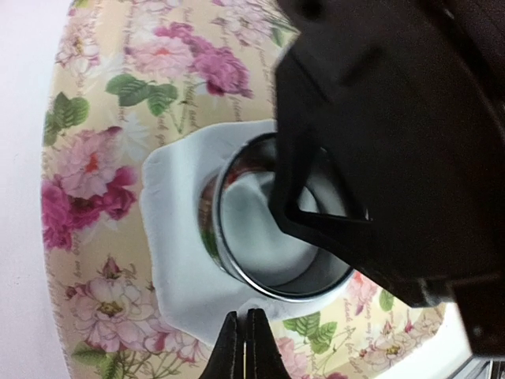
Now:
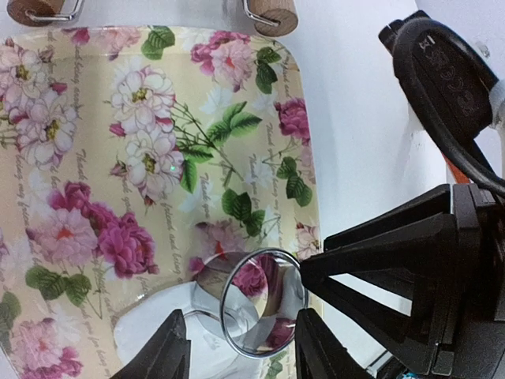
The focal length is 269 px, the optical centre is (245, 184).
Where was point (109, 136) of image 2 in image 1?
[211, 4]
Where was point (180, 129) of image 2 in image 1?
[267, 11]
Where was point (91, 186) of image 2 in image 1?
[194, 26]
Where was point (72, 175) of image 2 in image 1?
[178, 19]
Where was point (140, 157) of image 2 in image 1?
[236, 18]
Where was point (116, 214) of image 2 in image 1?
[214, 45]
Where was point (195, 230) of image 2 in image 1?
hidden
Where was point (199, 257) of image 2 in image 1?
hidden
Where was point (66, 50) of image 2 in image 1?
out of view
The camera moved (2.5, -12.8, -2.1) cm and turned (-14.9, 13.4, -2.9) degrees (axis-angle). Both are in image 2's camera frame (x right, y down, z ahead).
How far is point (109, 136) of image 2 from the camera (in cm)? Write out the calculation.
In image 1: (211, 4)
Lens distortion: too large to triangulate
Depth by eye ≈ 12.5 cm
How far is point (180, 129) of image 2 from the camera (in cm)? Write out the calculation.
In image 1: (267, 11)
Lens distortion: too large to triangulate
Depth by eye ≈ 14.6 cm
